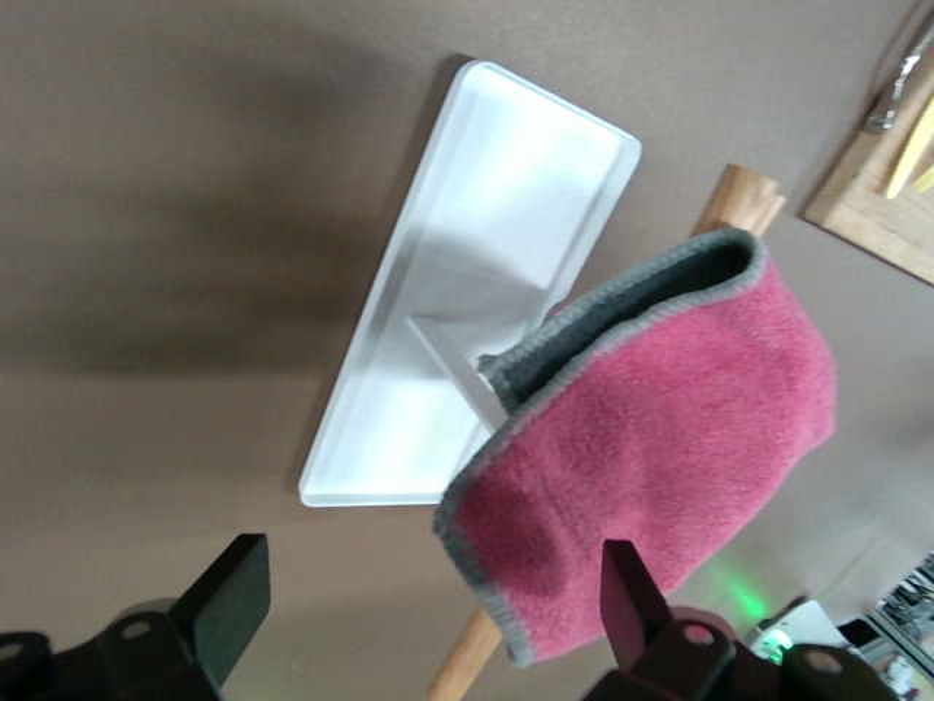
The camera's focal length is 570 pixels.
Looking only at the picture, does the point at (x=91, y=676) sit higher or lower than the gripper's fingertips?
lower

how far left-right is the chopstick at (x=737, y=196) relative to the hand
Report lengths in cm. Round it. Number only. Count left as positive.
-8

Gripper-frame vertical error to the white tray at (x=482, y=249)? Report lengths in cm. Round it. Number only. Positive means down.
-10

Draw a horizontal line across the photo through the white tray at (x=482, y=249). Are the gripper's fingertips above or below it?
below

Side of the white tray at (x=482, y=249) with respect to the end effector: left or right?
right

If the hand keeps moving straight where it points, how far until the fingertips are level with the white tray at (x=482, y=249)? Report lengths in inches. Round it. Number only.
5

